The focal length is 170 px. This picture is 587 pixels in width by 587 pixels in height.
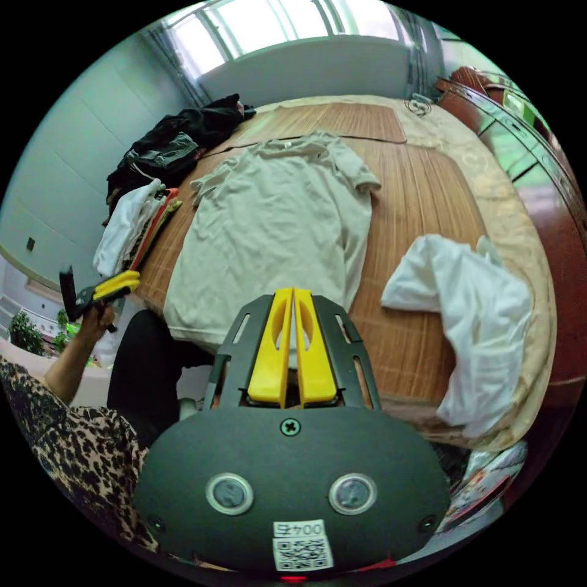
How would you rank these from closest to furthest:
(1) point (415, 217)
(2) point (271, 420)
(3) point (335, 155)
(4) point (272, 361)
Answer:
(2) point (271, 420)
(4) point (272, 361)
(1) point (415, 217)
(3) point (335, 155)

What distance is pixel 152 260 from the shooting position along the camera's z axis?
0.45 metres

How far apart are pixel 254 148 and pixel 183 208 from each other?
363 millimetres

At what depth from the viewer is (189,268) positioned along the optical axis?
1.248 ft

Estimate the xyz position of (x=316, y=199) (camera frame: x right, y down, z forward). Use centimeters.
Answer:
(4.9, -22.4, 35.4)

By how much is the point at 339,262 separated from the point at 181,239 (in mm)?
462

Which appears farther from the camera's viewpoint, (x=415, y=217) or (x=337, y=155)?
(x=337, y=155)

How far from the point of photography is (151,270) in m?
0.44

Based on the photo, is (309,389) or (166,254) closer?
(309,389)

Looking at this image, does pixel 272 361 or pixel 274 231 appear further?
pixel 274 231

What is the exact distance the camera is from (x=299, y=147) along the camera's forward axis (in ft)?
1.39

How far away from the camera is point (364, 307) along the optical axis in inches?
10.15

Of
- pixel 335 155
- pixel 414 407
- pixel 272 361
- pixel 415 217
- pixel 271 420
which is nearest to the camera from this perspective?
pixel 271 420

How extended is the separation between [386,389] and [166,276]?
57.0 centimetres

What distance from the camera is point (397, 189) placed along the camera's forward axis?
0.32m

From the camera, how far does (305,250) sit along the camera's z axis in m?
0.31

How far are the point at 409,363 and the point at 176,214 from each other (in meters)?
0.80

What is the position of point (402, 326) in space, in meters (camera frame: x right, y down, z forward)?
(0.167, 0.046, 0.232)

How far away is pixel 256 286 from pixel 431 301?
30.5 cm

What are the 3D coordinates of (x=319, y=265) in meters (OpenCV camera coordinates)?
(0.043, -0.056, 0.293)

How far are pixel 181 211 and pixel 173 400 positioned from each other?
628 millimetres

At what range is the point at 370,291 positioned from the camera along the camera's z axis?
0.26 meters

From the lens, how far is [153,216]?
444 mm
